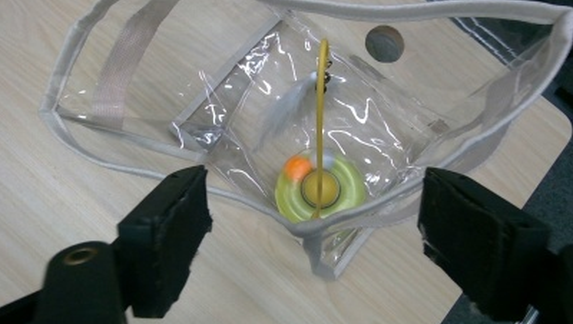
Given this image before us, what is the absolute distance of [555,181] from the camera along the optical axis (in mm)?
1018

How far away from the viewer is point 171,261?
72 mm

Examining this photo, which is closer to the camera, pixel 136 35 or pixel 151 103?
pixel 136 35

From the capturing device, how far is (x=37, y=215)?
0.329m

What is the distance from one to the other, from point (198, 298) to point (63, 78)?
0.791 feet

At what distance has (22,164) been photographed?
1.103 ft

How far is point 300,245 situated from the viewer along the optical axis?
0.341 m

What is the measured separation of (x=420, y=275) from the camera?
1.131 feet

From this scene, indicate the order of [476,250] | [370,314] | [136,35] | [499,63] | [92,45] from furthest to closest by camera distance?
[499,63] → [92,45] → [370,314] → [136,35] → [476,250]

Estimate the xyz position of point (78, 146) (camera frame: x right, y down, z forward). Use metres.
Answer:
(-0.145, -0.010, 0.215)

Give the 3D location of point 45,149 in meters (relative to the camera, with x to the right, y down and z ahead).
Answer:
(-0.265, -0.013, 0.339)

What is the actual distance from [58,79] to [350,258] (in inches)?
12.42

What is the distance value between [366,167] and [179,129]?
214 mm

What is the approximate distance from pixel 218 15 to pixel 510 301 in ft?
1.285

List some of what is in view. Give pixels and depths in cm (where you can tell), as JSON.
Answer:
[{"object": "wand", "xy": [323, 86]}, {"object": "toy", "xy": [341, 191], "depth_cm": 32.1}]

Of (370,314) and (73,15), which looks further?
(73,15)

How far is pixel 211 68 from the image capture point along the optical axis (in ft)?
1.190

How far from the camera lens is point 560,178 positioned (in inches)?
40.17
